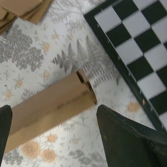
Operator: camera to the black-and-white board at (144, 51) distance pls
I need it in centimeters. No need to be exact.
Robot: It's about 32 cm away.
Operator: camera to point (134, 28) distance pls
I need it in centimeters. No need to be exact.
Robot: It's about 32 cm away.
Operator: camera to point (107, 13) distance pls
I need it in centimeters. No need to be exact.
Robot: It's about 32 cm away.
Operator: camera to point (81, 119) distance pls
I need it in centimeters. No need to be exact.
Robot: It's about 34 cm away.
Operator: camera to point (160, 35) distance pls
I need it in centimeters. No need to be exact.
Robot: It's about 32 cm away.
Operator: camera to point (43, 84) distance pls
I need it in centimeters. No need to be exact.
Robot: It's about 34 cm away.
